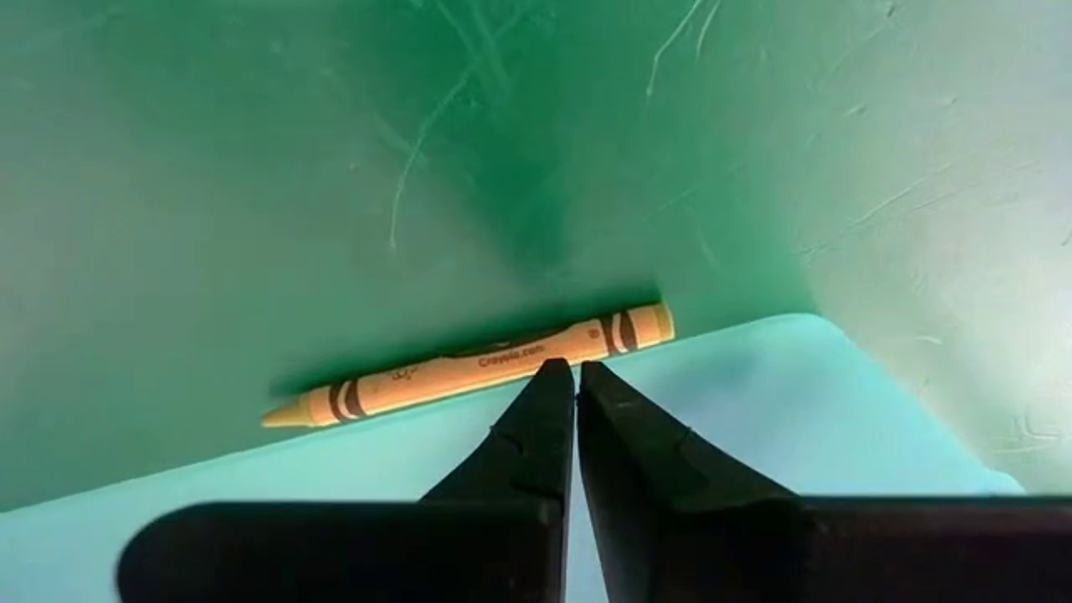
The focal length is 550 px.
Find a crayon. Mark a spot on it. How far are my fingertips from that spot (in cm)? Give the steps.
Where the fingertips would meet: at (585, 390), depth ≈ 10.9 cm
Crayon: at (448, 376), depth ≈ 11.7 cm
Ahead = object depth − fingertip depth = 11.7 − 10.9 = 0.8 cm
Right of the fingertips ≈ -2.9 cm
Down from the fingertips ≈ -0.2 cm
Straight-line distance = √(ahead² + right² + down²) = √(0.8² + (-2.9)² + (-0.2)²) = 3.0 cm
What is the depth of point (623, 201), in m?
0.10
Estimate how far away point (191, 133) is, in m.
0.08
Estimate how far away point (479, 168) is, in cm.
9.2
